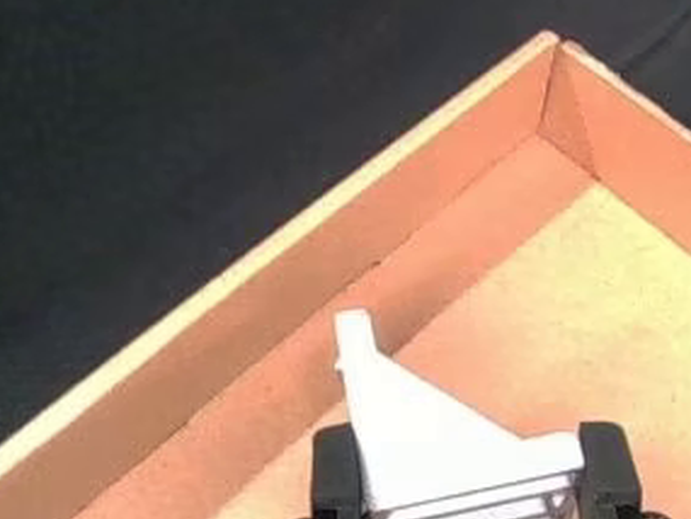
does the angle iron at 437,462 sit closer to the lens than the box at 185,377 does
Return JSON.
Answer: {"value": true}
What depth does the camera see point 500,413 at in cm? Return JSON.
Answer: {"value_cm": 24.0}
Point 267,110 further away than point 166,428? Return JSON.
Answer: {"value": true}
